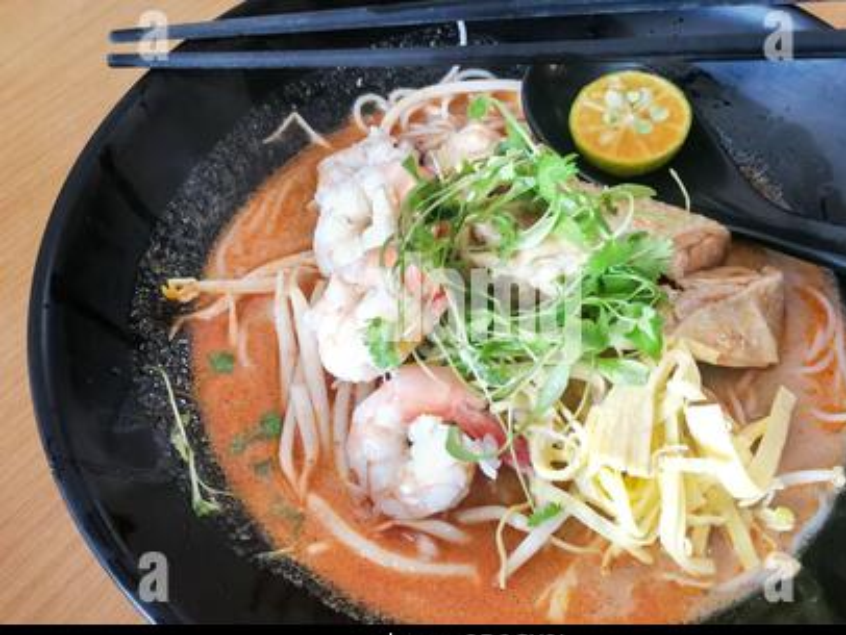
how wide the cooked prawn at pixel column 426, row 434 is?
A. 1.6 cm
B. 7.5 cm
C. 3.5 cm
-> C
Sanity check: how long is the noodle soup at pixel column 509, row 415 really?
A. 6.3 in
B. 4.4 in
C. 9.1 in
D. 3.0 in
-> A
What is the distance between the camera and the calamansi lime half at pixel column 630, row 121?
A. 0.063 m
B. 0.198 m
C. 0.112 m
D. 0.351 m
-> D
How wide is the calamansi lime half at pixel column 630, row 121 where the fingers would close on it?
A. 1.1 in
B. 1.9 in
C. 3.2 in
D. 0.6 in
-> A
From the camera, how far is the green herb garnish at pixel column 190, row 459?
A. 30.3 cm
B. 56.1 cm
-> A
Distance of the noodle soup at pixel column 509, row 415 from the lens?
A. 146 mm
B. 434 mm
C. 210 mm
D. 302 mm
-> D
